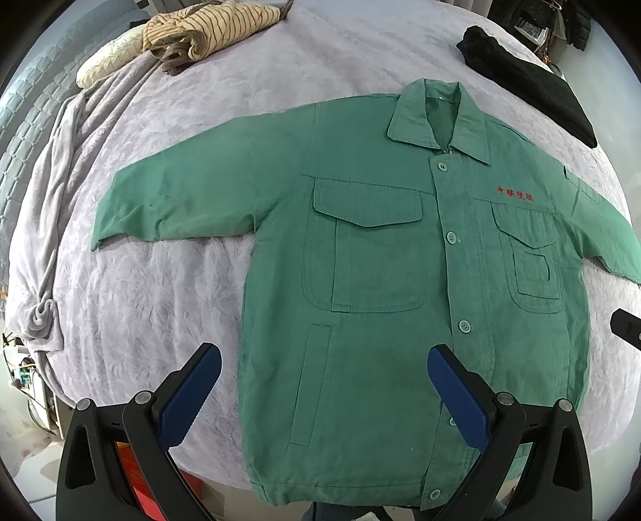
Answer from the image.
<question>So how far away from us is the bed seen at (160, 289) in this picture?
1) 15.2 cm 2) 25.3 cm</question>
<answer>2) 25.3 cm</answer>
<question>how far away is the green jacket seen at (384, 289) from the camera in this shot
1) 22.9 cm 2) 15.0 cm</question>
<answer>1) 22.9 cm</answer>
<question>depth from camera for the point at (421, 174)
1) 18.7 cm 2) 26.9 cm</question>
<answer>2) 26.9 cm</answer>
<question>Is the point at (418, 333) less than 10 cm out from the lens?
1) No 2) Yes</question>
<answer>1) No</answer>
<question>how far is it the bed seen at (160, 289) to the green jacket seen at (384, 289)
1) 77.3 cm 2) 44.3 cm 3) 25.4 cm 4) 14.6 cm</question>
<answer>3) 25.4 cm</answer>
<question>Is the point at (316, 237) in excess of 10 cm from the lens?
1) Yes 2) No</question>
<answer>1) Yes</answer>
